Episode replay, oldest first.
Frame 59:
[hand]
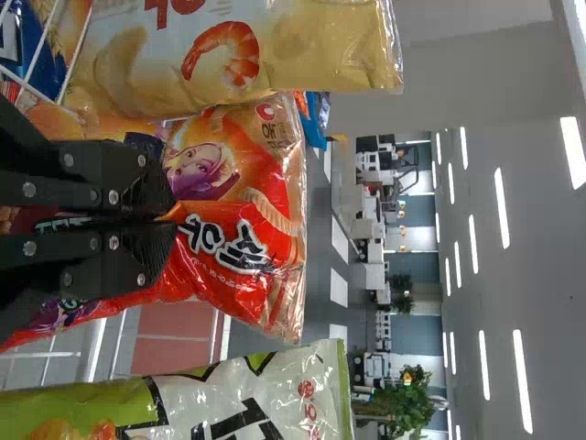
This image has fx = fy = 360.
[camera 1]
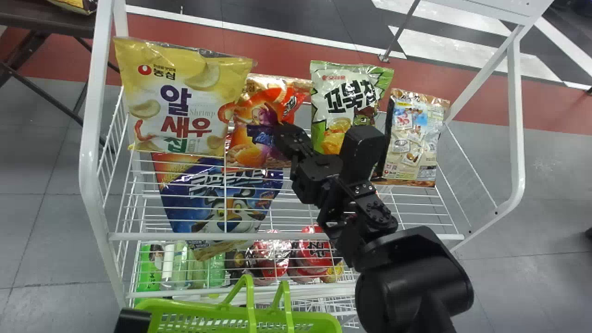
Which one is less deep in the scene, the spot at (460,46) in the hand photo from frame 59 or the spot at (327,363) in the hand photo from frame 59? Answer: The spot at (327,363) in the hand photo from frame 59.
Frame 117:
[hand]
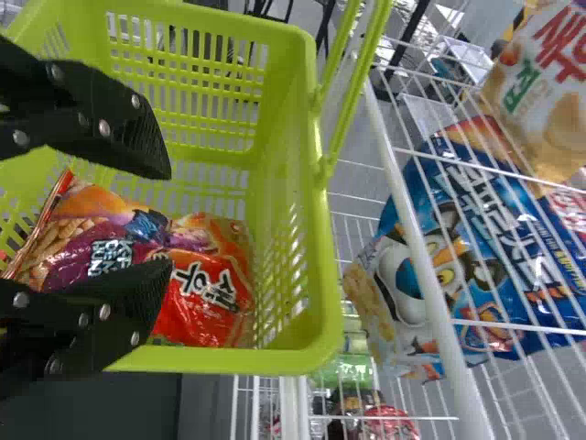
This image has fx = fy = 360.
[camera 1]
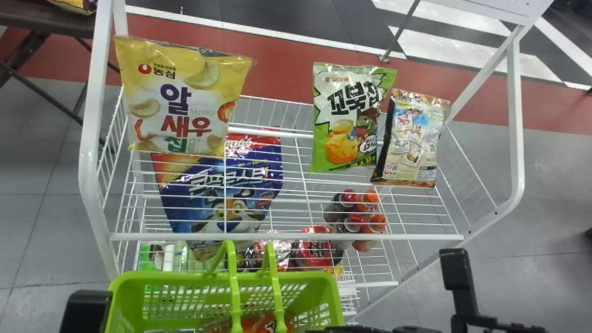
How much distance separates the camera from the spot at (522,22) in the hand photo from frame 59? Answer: 55.0 inches.
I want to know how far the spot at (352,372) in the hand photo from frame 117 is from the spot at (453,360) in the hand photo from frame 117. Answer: 21.9 inches.
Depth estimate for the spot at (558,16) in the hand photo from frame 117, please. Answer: 13.1 inches.
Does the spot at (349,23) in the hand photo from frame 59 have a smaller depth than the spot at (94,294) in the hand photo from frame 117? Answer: Nope.
